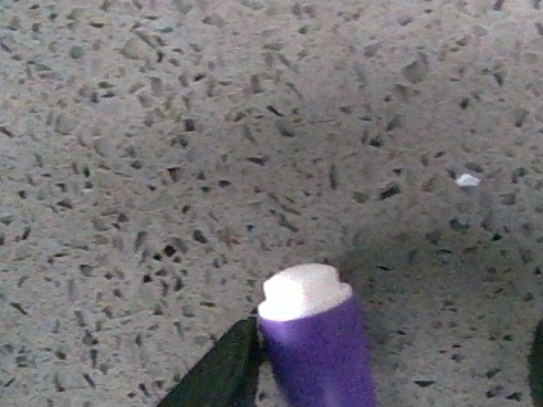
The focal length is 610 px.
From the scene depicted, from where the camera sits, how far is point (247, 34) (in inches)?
4.17

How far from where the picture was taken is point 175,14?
10.6 cm

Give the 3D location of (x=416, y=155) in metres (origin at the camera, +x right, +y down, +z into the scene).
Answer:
(0.025, -0.008, 0.103)

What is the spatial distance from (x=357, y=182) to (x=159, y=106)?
0.037 metres

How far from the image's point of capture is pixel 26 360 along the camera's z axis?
0.113 meters

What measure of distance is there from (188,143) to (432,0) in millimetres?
48

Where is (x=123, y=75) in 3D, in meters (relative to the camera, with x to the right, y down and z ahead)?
(-0.025, -0.022, 0.108)

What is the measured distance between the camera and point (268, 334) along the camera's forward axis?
9.4 cm

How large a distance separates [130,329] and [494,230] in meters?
0.066

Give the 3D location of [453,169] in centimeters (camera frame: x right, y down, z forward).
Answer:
(3.1, -0.6, 10.2)

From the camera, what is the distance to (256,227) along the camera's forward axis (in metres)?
0.107

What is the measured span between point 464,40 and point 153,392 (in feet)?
0.270

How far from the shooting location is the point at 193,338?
0.110 metres

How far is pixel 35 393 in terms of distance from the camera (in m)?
0.113

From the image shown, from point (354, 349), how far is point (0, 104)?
74 mm

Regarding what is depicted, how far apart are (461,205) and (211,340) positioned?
5.0cm

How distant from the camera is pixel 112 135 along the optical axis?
0.109 metres

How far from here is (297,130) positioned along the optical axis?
0.346 feet
